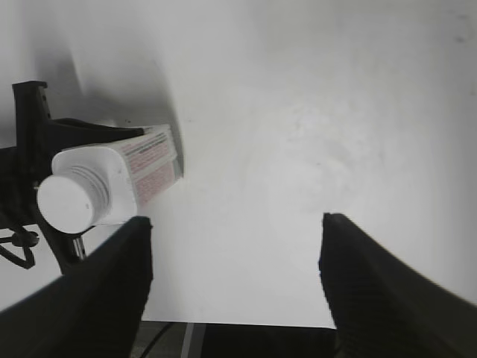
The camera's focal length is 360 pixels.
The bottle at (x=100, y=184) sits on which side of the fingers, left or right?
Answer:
Hmm, left.
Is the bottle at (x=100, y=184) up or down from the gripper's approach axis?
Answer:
The gripper should go down.
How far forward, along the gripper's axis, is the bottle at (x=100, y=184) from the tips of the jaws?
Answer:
Still 11.5 cm.
